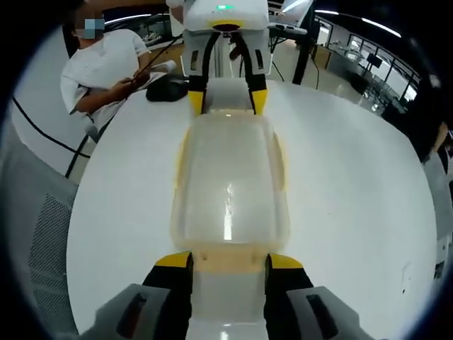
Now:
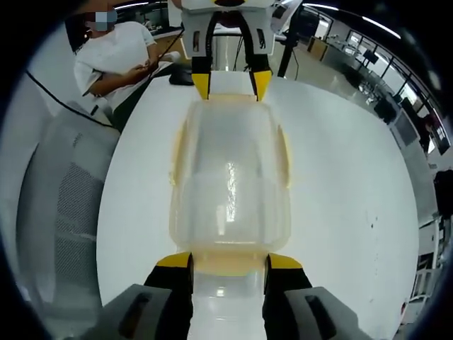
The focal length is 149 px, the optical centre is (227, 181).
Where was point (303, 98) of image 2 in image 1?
[337, 115]
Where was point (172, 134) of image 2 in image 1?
[134, 195]
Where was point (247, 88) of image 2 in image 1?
hidden
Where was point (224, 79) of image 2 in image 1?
[224, 88]
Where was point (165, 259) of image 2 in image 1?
on the gripper
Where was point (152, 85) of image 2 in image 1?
[128, 102]
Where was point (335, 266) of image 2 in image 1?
out of view
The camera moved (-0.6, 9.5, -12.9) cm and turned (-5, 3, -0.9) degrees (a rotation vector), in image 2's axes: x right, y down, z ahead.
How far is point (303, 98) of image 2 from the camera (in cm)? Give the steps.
In image 1: (337, 115)
Lens distortion: too large to triangulate
Depth ≈ 35.3 cm
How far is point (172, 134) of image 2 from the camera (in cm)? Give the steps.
In image 1: (134, 195)
Lens distortion: too large to triangulate
Depth ≈ 27.2 cm
